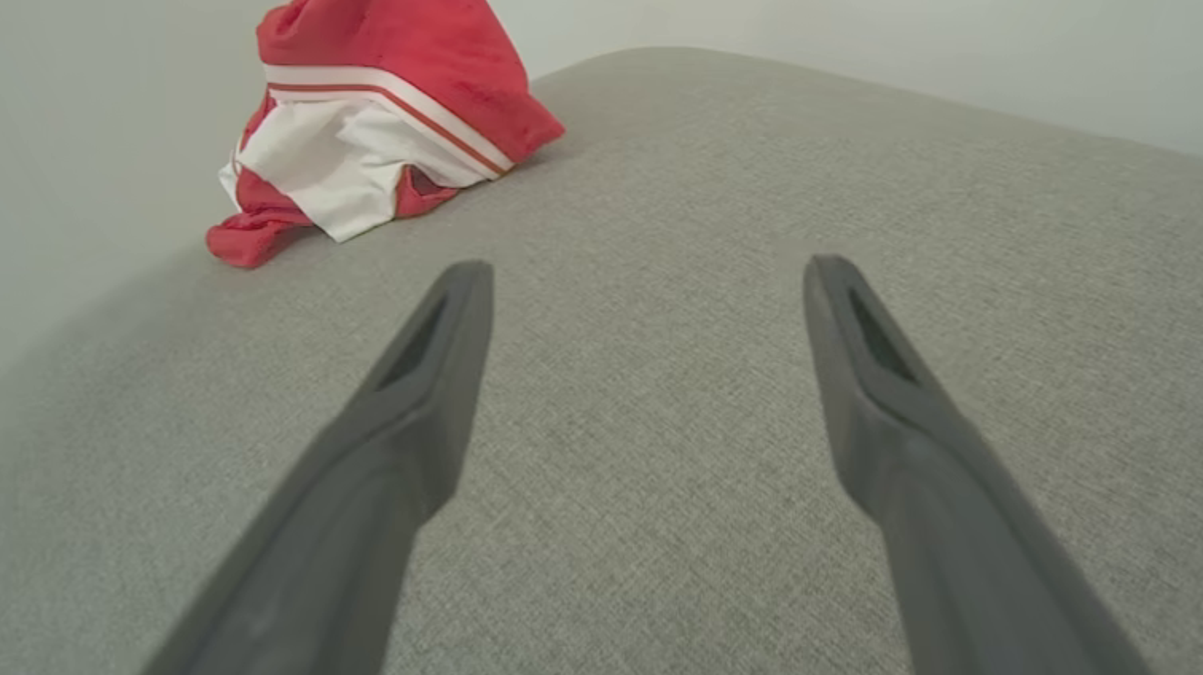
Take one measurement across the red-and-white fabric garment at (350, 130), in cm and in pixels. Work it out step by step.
Physical size ~ 12.9 cm
Endpoints: (271, 11), (408, 216)
Size in pixels = sqrt((408 - 271)**2 + (216 - 11)**2) = 247 px
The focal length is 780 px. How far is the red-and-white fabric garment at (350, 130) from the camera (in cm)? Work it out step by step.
Distance = focal length * physical size / size in pixels = 780 * 12.9 / 247 = 40.7 cm
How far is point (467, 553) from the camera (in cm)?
22.0
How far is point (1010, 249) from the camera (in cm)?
28.1
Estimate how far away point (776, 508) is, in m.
0.208
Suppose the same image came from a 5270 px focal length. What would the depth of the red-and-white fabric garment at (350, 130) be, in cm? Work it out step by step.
Distance = focal length * physical size / size in pixels = 5270 * 12.9 / 247 = 275.2 cm
